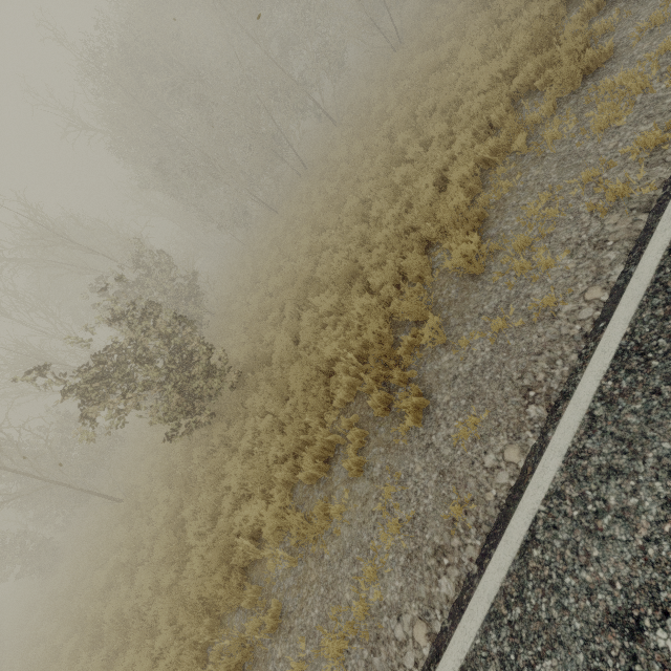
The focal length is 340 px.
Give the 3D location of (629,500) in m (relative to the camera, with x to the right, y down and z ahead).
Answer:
(2.23, 1.25, 2.54)

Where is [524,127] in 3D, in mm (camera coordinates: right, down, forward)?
(3565, -3921, 6320)

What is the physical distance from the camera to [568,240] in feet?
14.2

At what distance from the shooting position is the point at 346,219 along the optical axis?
10312mm

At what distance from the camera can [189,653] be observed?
565 centimetres

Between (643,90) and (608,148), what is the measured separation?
969mm

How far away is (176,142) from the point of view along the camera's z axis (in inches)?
893

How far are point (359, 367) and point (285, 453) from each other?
8.16ft

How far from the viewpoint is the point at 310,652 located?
418 centimetres

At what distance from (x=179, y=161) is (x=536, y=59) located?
21823mm

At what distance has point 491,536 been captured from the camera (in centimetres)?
325

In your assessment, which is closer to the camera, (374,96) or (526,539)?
(526,539)

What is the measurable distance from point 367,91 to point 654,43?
665 inches

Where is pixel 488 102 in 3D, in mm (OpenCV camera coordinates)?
(3231, -4941, 7105)

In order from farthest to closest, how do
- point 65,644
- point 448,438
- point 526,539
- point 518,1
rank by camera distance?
point 65,644 > point 518,1 > point 448,438 > point 526,539

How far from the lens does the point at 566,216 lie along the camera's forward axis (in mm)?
4555

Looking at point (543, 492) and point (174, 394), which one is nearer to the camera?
point (543, 492)

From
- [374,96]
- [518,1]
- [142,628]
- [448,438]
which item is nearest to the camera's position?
[448,438]

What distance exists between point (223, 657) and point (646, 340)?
664cm

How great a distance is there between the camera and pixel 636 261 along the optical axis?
344 centimetres

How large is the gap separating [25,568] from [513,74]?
98.3ft

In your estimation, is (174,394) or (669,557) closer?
(669,557)
